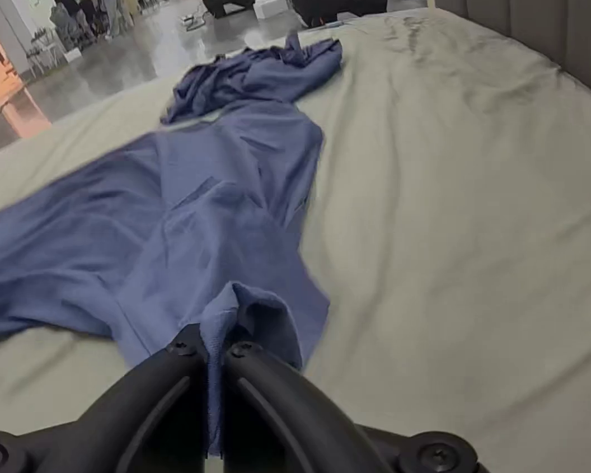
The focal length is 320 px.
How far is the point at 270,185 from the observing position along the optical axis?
13.54 inches

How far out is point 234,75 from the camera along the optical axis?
520 mm

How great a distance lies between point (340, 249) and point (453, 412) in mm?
174

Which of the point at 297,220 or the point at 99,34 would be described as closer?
the point at 297,220

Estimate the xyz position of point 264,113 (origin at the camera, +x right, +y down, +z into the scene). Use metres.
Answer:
(-0.042, -0.183, 0.451)

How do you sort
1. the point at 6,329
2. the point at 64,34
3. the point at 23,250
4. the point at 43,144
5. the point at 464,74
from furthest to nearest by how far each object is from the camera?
the point at 64,34
the point at 43,144
the point at 464,74
the point at 23,250
the point at 6,329

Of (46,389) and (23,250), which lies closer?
(46,389)

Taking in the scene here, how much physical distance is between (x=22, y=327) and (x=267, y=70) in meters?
0.547

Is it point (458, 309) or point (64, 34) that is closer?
point (458, 309)

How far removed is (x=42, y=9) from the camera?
378.0 centimetres

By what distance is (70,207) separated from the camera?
0.367m

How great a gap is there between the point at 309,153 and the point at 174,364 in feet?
1.127

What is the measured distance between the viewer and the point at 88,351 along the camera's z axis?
0.256m

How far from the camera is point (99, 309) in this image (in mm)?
256

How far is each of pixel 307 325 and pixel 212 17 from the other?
4.152 metres

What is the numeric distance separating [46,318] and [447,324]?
1.285 feet

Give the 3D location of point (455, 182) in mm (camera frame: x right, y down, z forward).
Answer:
(181, -53, 331)

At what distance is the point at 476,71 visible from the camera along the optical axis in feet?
1.541

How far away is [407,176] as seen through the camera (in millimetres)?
349

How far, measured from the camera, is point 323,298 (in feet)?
0.885

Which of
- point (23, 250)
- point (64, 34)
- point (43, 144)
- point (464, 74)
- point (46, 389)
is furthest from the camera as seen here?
point (64, 34)

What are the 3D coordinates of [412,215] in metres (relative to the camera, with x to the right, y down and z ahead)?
(0.120, -0.019, 0.315)

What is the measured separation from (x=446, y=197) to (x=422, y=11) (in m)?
0.754
